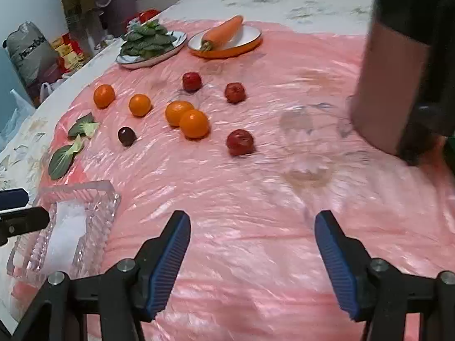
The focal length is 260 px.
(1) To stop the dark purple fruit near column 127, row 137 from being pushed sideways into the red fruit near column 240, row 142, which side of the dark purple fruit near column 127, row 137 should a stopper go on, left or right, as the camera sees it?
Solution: right
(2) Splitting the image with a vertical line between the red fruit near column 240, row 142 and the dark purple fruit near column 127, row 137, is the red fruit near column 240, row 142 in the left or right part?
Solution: right
